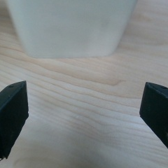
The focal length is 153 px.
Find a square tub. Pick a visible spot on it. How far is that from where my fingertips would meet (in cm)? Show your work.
Where the fingertips would meet: at (81, 92), depth ≈ 11.2 cm
Square tub: at (71, 28), depth ≈ 17.5 cm
Forward = object depth - fingertip depth = 17.5 - 11.2 = 6.3 cm
Right of the fingertips ≈ -0.6 cm
Down from the fingertips ≈ -7.0 cm
Distance = sqrt(forward^2 + right^2 + down^2) = sqrt(6.3^2 + (-0.6)^2 + (-7.0)^2) = 9.4 cm
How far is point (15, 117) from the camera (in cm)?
8.0
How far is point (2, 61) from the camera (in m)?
0.208
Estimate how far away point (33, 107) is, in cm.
16.9
